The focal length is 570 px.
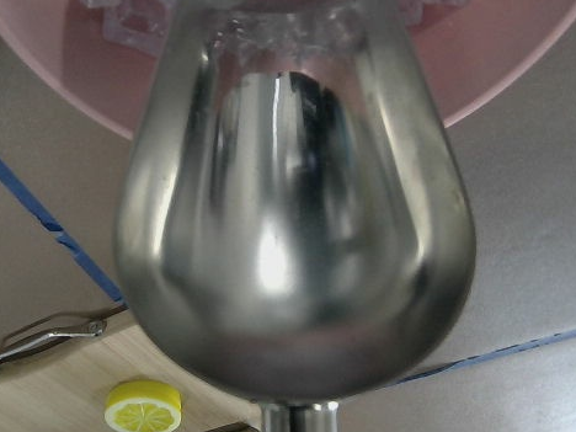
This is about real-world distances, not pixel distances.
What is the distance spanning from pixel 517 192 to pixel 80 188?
0.876 ft

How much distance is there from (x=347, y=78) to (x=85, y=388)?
373mm

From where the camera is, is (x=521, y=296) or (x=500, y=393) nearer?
(x=521, y=296)

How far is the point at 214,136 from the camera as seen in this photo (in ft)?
0.46

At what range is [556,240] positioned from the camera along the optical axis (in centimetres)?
39.8

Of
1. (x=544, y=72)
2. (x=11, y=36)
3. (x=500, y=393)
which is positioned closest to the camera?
(x=11, y=36)

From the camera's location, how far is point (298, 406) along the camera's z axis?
0.13 metres

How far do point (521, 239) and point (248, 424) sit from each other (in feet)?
0.88

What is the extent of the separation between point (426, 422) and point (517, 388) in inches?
3.51

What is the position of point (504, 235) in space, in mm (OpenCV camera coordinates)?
(143, 13, 390)

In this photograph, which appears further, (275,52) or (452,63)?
(452,63)

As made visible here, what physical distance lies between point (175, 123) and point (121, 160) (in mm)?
186

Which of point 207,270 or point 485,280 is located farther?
point 485,280

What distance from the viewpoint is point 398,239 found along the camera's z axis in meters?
0.13

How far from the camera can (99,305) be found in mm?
398

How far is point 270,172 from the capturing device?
0.14 m

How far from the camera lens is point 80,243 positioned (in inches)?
14.03

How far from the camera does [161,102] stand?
149mm

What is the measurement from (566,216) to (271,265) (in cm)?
31.5

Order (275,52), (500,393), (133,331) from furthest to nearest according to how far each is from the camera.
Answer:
(500,393)
(133,331)
(275,52)

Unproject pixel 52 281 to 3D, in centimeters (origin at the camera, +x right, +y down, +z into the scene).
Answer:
(-16.0, 4.4, 37.7)

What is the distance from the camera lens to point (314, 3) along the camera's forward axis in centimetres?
15.6

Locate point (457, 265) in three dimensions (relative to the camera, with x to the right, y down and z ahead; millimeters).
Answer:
(40, 12, 138)
